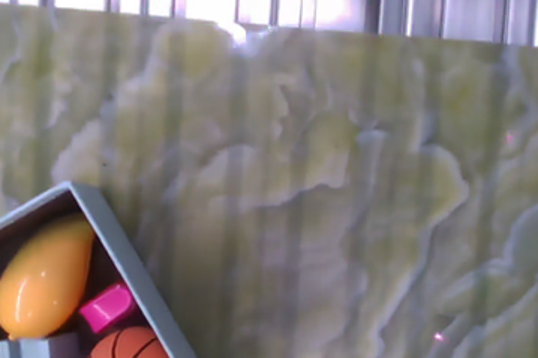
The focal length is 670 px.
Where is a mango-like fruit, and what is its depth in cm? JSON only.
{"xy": [39, 289], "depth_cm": 38.4}
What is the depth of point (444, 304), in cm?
42.5
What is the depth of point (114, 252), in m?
0.352
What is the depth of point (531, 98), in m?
0.417
